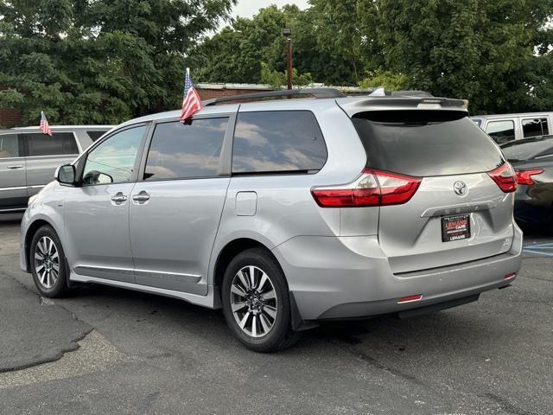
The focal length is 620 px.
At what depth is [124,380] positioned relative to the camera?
3826 millimetres

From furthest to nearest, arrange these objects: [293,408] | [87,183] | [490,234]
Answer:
[87,183] → [490,234] → [293,408]

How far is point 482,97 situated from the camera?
72.5 ft

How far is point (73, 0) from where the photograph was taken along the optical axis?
61.8 feet

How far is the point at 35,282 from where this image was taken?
6.30 m

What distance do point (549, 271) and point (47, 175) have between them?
9.49 meters

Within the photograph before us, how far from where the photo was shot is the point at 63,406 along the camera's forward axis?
3477 millimetres

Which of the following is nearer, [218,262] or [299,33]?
[218,262]

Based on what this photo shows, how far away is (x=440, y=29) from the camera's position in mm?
20422

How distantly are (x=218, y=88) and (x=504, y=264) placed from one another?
71.9ft

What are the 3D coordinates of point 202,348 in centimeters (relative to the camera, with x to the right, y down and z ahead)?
(-53, 101, 443)

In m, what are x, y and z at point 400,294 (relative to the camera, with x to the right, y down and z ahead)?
(0.76, 0.53, 3.80)

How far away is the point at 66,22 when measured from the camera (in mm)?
17688

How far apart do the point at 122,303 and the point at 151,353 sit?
1624 mm

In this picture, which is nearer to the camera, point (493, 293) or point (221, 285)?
point (221, 285)

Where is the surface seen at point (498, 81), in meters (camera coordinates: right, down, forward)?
(7.85, -4.44, 21.83)

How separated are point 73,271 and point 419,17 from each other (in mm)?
17703

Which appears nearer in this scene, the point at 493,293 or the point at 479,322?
the point at 479,322

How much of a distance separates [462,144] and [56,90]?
585 inches

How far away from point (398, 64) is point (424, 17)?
7.21 ft

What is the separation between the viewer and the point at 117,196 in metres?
5.28

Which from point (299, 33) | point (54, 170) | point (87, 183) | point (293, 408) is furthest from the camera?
point (299, 33)

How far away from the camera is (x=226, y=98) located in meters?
4.92
